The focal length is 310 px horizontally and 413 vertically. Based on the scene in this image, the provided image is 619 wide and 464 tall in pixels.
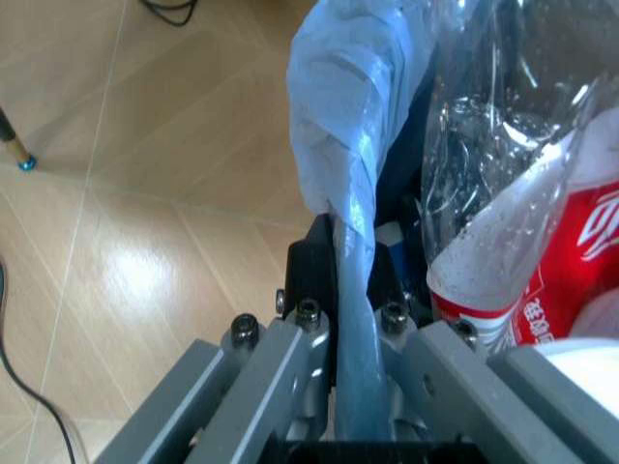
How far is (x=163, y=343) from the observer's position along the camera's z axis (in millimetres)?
758

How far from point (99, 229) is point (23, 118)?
263 millimetres

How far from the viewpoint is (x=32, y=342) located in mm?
693

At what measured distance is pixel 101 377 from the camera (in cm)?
71.2

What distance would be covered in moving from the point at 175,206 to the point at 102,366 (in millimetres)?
323

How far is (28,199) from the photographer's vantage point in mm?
731

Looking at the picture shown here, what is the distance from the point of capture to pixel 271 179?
0.900m

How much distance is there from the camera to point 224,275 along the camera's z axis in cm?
82.5

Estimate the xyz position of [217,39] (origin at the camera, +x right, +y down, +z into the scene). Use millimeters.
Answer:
(-265, -420, 915)

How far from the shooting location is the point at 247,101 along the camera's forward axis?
0.912 m

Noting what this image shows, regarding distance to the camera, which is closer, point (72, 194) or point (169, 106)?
point (72, 194)

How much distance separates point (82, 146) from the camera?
30.59 inches

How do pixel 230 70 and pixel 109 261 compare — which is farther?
pixel 230 70

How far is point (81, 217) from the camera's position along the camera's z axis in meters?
0.754

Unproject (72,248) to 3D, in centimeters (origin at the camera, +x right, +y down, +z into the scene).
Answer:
(-55.5, 2.8, 73.8)

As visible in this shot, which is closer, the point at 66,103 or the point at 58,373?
the point at 58,373

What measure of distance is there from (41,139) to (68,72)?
0.472 feet

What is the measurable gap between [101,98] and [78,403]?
0.551m

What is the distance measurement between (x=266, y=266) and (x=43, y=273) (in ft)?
1.674

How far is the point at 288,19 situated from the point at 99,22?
0.521m

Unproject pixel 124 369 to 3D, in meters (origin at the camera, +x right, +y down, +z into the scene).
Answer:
(-0.426, 0.236, 0.727)
